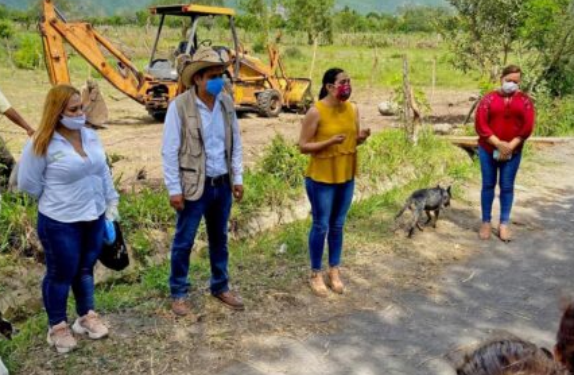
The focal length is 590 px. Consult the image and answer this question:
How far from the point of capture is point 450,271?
5.76 m

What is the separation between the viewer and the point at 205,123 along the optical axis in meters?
4.25

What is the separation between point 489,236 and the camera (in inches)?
261

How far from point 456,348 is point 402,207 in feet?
9.78

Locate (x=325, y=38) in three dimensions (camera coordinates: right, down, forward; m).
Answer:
(2.38, -9.39, 37.65)

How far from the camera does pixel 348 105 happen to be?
4.84 m

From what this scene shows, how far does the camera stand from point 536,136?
464 inches

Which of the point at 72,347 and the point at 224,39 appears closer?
the point at 72,347

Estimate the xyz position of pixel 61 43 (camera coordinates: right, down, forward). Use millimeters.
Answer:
(-4502, -2858, 11568)

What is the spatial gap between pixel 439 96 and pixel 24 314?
54.6ft

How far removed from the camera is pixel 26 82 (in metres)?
20.3

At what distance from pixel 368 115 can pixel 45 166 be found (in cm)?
1236

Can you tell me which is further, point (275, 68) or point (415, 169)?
point (275, 68)

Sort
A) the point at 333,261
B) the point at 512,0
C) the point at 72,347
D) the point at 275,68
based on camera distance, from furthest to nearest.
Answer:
the point at 275,68 → the point at 512,0 → the point at 333,261 → the point at 72,347

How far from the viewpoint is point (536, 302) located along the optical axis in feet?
16.8

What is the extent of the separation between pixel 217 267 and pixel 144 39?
1093 inches

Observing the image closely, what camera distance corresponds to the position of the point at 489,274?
224 inches

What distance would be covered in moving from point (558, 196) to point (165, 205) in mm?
5396

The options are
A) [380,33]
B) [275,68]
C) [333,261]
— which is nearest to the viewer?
[333,261]

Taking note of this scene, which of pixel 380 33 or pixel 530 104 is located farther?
pixel 380 33

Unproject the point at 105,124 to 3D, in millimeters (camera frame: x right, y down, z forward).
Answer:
(-4286, -1479, 13691)

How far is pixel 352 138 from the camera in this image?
188 inches

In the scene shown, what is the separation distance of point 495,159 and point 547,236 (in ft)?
4.33
